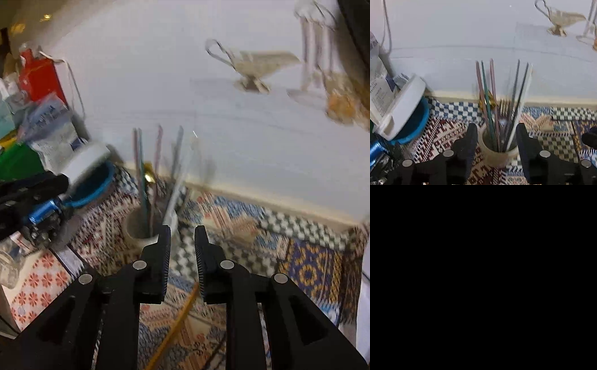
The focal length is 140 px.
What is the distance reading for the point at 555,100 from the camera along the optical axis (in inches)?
16.09

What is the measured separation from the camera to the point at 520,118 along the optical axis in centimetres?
40.7

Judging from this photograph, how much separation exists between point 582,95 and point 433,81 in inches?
19.07

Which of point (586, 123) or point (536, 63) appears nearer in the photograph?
point (536, 63)

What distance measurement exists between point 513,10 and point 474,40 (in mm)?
111

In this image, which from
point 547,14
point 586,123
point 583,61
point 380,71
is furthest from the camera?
point 586,123

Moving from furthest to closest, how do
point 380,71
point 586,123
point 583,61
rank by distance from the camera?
point 586,123 → point 583,61 → point 380,71

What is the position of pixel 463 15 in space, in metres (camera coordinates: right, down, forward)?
(-0.048, -0.166, 0.270)

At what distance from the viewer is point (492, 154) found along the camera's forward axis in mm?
242

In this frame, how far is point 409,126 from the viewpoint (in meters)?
0.33

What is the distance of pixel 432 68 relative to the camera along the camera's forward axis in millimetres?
372

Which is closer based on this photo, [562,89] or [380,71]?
[380,71]

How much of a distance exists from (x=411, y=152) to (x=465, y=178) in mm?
330

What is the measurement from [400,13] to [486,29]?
0.734ft

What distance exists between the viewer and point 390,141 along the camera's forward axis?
0.28 m

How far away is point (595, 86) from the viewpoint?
1.165 feet

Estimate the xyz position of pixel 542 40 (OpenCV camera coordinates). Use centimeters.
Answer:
(13.6, -12.2, 29.0)

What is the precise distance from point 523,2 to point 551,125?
1.149ft

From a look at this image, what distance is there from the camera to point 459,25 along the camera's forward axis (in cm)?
28.5

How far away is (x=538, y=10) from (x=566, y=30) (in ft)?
0.28

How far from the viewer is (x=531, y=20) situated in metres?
0.26

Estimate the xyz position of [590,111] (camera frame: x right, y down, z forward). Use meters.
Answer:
(0.395, 0.071, 0.406)

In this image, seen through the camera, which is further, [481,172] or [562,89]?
[562,89]
